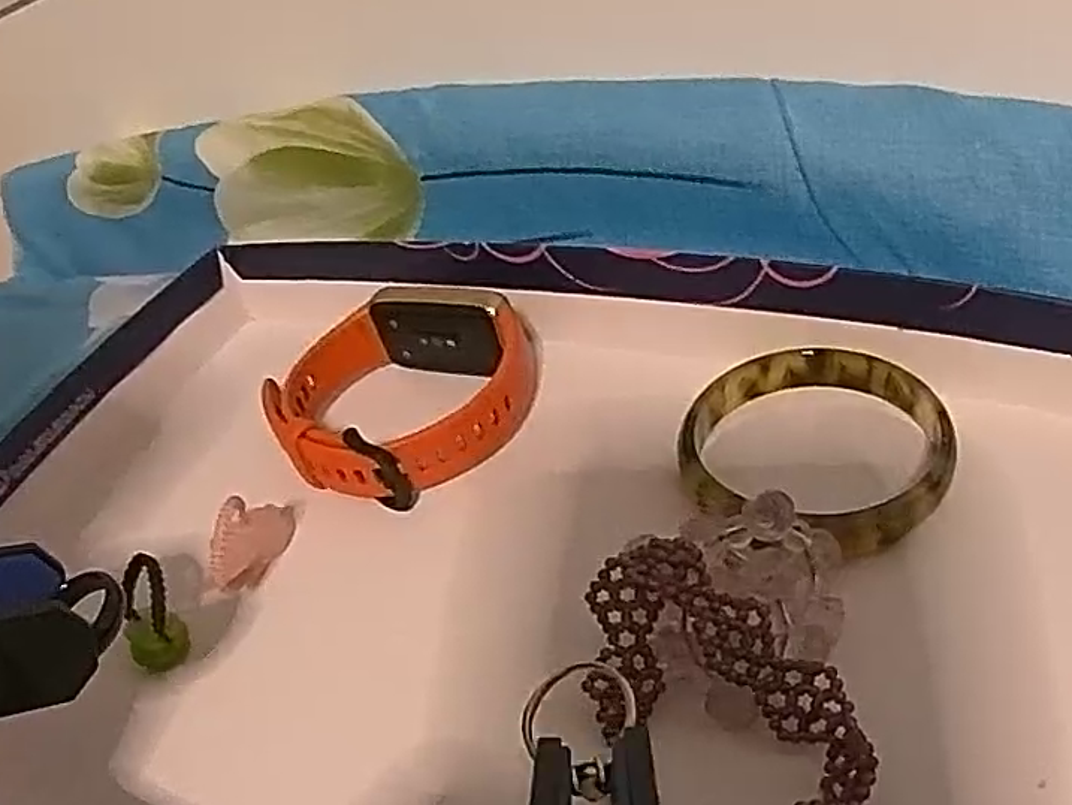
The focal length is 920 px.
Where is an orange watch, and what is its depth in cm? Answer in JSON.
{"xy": [440, 329], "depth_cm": 23.8}
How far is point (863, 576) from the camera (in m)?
0.18
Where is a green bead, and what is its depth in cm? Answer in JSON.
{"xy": [157, 648], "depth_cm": 19.0}
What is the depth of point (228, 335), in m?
0.29
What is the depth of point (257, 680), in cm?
18.7
